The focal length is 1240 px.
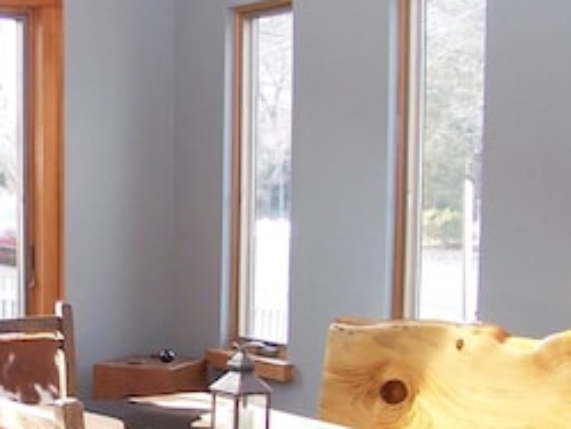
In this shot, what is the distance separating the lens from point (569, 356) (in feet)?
9.82

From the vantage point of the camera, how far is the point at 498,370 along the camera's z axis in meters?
3.12

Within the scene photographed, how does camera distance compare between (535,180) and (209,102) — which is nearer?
(535,180)

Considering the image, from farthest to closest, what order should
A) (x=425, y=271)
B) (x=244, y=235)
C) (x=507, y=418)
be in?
(x=244, y=235) → (x=425, y=271) → (x=507, y=418)

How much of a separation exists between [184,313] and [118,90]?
0.89m

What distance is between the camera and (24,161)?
4.53m

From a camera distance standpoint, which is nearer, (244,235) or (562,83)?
(562,83)

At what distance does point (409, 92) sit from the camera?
3.92 m

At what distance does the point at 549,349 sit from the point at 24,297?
7.12 feet

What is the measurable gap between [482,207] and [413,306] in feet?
1.49

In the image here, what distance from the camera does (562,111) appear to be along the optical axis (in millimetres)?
3381

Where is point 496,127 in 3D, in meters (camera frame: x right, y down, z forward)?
(0.57, -0.24, 3.56)

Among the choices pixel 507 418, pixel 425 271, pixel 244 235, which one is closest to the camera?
pixel 507 418

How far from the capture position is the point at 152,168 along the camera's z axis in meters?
4.79

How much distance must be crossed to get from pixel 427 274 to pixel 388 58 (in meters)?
0.67

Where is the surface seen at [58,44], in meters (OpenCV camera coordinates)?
(-0.83, -0.62, 4.51)

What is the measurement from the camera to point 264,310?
4490 mm

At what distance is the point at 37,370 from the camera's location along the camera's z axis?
348 centimetres

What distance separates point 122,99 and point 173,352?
3.23 feet

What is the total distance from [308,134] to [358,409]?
3.79 feet

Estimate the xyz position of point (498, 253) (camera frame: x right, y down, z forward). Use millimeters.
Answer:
(579, 111, 3537)

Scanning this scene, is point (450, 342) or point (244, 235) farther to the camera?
point (244, 235)

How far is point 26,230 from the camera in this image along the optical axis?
453 cm
